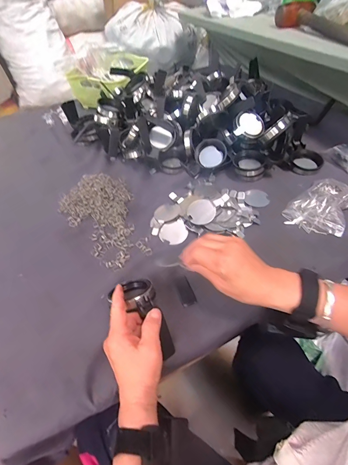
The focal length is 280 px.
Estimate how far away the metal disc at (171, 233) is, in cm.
54.2
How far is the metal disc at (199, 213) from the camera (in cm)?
53.8
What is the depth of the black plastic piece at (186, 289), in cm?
45.0
